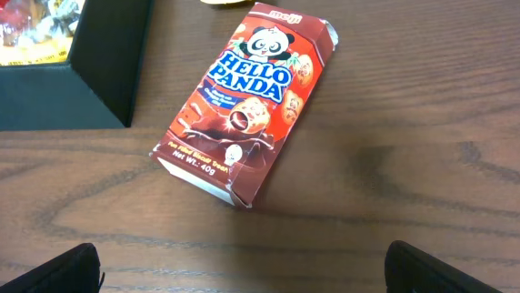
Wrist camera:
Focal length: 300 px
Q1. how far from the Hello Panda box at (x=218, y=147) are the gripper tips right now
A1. 9.3 cm.

